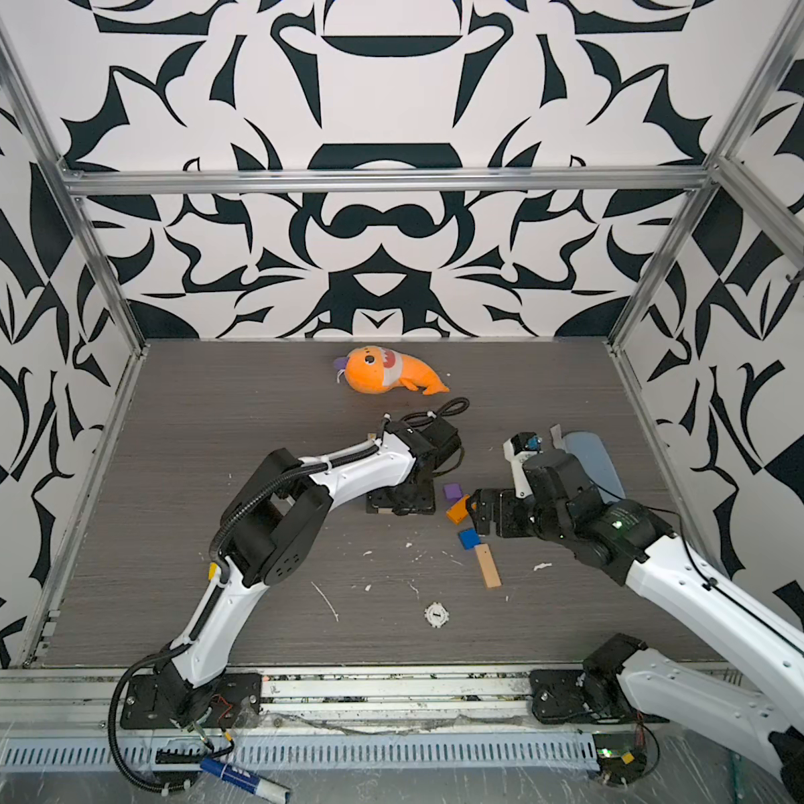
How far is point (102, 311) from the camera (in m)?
1.144
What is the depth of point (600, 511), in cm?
60.7
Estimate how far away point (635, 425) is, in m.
1.091
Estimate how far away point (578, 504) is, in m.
0.597
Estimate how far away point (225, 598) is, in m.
0.585
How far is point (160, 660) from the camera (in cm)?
65.2
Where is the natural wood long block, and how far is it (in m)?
(488, 563), 0.883 m
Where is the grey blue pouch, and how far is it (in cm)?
(589, 450), 101.4 cm
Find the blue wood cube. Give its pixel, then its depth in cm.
(470, 539), 90.3 cm
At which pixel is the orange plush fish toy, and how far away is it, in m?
(366, 370), 1.066 m
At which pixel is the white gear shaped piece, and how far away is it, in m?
(436, 614), 0.833 m
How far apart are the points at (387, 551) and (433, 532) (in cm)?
9.3
